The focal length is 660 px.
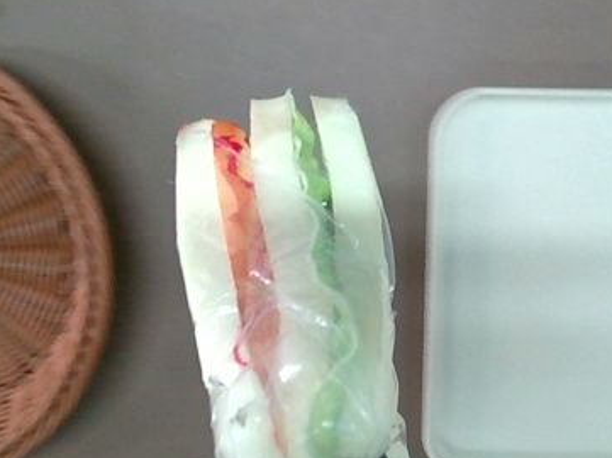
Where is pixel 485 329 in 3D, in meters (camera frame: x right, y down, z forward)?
(0.121, 0.067, 0.437)

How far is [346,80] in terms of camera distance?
1.393ft

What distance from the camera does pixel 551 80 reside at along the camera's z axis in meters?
0.409

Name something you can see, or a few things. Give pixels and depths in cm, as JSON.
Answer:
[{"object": "tray", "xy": [606, 335], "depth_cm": 42.9}]

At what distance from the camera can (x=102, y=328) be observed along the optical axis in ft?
1.346

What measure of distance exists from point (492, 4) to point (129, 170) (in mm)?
262

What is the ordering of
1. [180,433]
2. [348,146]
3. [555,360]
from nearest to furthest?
[348,146] < [555,360] < [180,433]

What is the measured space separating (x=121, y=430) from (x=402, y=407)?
19.7 cm

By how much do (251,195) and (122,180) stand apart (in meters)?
0.306

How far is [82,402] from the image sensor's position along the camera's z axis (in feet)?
1.567

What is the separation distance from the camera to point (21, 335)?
1.512 ft

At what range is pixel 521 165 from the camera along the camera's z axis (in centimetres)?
41.7

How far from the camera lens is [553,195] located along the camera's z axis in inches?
16.46

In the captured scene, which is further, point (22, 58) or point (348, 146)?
point (22, 58)

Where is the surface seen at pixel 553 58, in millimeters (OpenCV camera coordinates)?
(160, -110, 407)

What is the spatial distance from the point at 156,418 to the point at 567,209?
31.4cm

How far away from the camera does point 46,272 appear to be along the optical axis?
0.452 m

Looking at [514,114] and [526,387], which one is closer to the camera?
[514,114]
